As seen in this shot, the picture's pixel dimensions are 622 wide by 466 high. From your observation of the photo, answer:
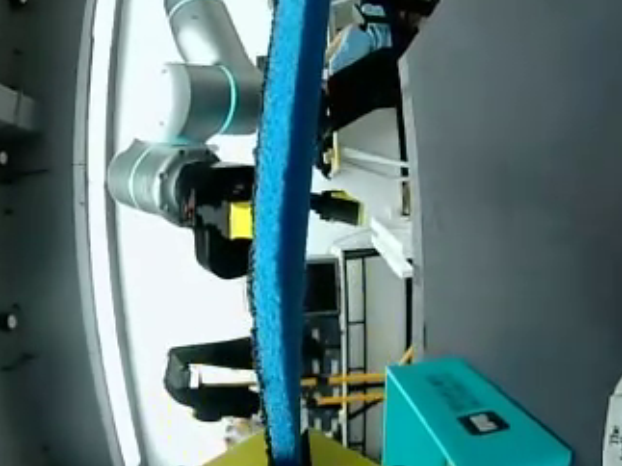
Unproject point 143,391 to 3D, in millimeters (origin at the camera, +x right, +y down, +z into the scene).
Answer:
(-1460, 1364, 3139)

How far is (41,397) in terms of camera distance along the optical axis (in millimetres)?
2633

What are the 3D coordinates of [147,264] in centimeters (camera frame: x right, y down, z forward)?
(-132.3, 24.0, 310.5)

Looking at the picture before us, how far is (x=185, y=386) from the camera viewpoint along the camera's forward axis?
2.253 m

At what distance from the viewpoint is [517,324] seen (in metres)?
0.490

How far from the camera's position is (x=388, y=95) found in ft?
7.143

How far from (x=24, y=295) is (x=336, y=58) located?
2.853m

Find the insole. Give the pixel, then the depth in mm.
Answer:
(287, 170), 64 mm

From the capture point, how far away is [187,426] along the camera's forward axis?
3.140 m

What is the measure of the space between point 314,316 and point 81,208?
6.280ft

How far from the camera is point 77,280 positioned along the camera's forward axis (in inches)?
108.80

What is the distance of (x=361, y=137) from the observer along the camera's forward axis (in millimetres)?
2918

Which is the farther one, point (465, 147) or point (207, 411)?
point (207, 411)

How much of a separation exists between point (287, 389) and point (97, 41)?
3.586 meters

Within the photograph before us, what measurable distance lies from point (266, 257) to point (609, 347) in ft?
1.280

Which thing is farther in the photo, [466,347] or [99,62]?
[99,62]

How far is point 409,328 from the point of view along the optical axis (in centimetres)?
308.0

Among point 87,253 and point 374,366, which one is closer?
point 87,253
